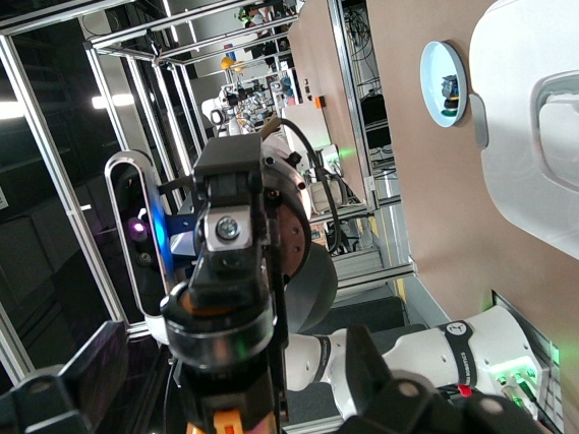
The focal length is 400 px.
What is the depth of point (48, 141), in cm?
135.7
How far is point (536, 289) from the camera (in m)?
0.694
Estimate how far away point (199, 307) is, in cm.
13.3
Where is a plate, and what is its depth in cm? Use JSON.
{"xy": [442, 67], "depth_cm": 81.5}
